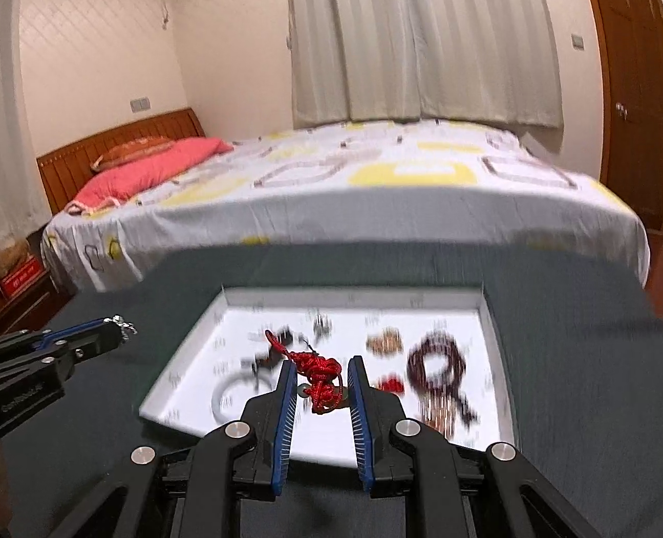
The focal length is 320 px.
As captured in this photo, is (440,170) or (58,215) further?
(58,215)

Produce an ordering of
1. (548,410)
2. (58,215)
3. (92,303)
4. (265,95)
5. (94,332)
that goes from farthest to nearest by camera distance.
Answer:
1. (265,95)
2. (58,215)
3. (92,303)
4. (548,410)
5. (94,332)

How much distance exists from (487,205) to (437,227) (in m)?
0.100

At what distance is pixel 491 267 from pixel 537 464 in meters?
0.320

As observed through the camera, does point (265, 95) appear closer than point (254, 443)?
No

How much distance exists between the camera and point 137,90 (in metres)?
1.560

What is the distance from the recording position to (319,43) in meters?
1.563

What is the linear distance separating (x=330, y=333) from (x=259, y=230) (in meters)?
0.379

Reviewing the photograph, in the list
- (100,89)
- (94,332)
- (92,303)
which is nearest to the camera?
(94,332)

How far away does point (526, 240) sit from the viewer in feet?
1.599

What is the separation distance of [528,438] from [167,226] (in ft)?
2.781

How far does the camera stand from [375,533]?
15.6 centimetres

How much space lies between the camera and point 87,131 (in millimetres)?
1270

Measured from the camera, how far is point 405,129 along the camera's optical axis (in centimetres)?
144.3

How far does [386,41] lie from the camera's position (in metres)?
1.457

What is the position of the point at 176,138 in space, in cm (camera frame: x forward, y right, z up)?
(189.7, -108.7, 94.9)

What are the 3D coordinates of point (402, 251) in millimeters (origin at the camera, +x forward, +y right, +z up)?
(516, 119, 29)

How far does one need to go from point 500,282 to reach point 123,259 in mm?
981

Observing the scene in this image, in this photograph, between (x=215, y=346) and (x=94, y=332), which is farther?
(x=215, y=346)

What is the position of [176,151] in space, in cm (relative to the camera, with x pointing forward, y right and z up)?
(140.3, -79.0, 62.2)

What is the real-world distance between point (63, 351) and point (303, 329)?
0.266m

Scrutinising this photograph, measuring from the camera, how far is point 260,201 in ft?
2.112

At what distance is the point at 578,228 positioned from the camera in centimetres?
44.5
